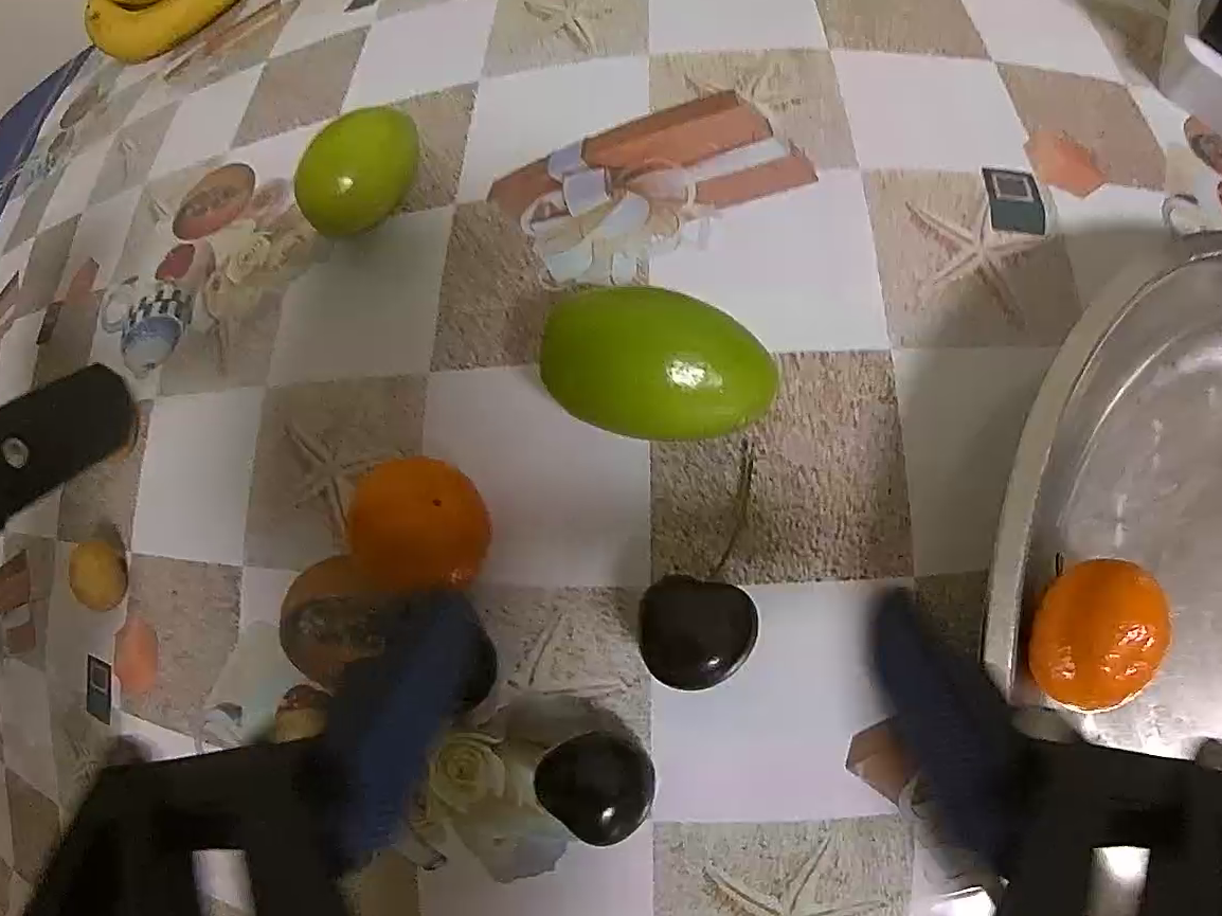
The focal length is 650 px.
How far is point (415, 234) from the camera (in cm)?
20.2
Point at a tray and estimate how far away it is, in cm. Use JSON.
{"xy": [1198, 401], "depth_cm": 15.0}
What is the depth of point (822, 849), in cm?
13.3
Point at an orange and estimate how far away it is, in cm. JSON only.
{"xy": [1103, 622], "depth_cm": 11.4}
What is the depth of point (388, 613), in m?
0.165
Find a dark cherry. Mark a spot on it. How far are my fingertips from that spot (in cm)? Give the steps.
Where the fingertips would meet: pixel (668, 603), depth ≈ 12.9 cm
Dark cherry: pixel (698, 631), depth ≈ 13.7 cm
Forward = object depth - fingertip depth = 13.7 - 12.9 = 0.8 cm
Right of the fingertips ≈ 0.7 cm
Down from the fingertips ≈ 0.9 cm
Distance = √(forward² + right² + down²) = √(0.8² + 0.7² + 0.9²) = 1.4 cm
